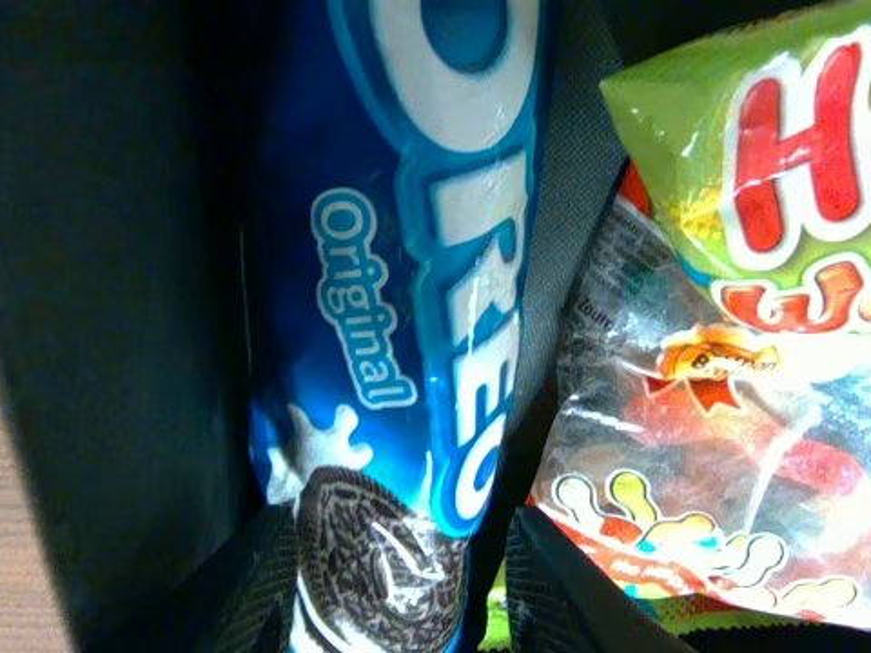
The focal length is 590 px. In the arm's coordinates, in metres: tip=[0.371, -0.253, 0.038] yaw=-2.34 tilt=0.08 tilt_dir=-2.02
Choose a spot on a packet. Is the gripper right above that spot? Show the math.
Packet: at (752, 483)
Going straight down, the gripper lands at: (390, 535)
Offset right in the image ≈ 0.069 m
Offset up in the image ≈ -0.001 m
Image right, in the arm's axes = (cos(yaw), sin(yaw)) = (cos(-2.34), sin(-2.34)) = (-0.696, -0.718)
Image up, in the arm's axes = (-sin(yaw), cos(yaw)) = (0.718, -0.696)
Move = offset right × image right + offset up × image up = 0.069 × (-0.696, -0.718) + (-0.001) × (0.718, -0.696) = (-0.049, -0.049) m
New position = tip + move = (0.371, -0.253) + (-0.049, -0.049) = (0.322, -0.302) m
Length of the move = √((-0.049)² + (-0.049)²) = 0.069 m
Lined up (within 0.02 m)? 0.069 ≥ 0.02, so no
